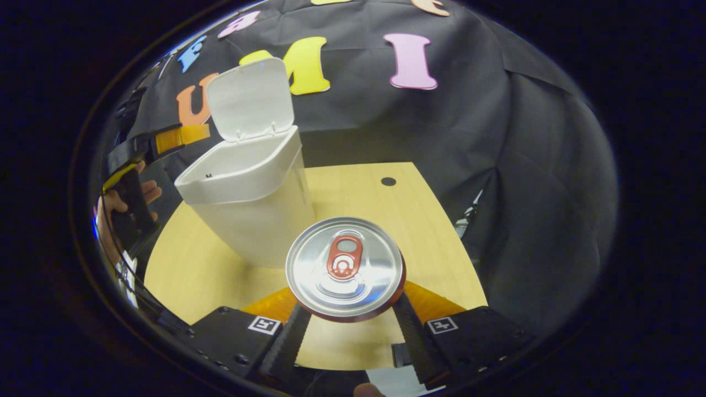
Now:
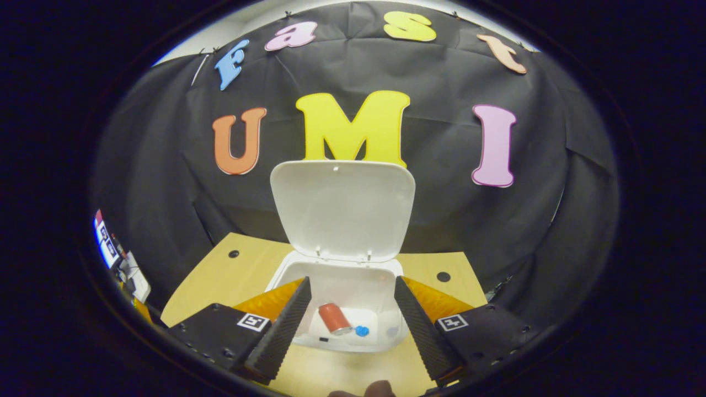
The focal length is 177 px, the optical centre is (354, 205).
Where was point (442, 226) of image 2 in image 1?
[375, 133]
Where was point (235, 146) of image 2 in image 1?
[194, 106]
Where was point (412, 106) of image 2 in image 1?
[329, 43]
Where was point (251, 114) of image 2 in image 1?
[207, 79]
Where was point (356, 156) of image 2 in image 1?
[285, 85]
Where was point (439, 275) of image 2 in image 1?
[383, 180]
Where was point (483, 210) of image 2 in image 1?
[416, 115]
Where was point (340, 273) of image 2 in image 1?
[256, 149]
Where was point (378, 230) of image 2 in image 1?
[272, 101]
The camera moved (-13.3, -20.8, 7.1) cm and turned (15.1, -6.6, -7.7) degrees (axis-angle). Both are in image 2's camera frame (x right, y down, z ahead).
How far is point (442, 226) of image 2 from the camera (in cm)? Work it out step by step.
In image 1: (375, 133)
Lens distortion: too large to triangulate
Depth by eye ≈ 57.3 cm
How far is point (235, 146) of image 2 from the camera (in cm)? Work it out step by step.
In image 1: (194, 106)
Lens distortion: too large to triangulate
Depth by eye ≈ 56.0 cm
